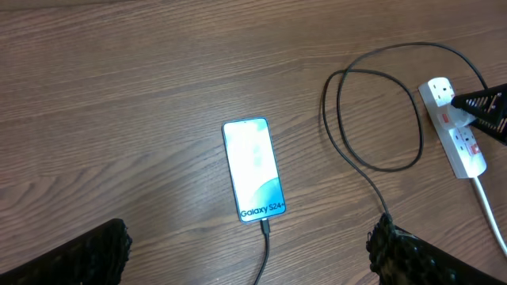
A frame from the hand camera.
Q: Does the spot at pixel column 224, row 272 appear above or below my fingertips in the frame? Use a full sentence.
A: In the frame, the spot at pixel column 224, row 272 is below the fingertips.
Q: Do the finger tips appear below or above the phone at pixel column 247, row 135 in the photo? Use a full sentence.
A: The finger tips appear below the phone at pixel column 247, row 135 in the photo.
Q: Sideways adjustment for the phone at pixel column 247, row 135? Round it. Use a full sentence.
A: To line the gripper up with the phone at pixel column 247, row 135, it needs to move 1 centimeter to the left.
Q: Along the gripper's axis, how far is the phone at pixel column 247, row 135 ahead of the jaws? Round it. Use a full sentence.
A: The approach depth from the fingertips to the phone at pixel column 247, row 135 is about 31 centimeters.
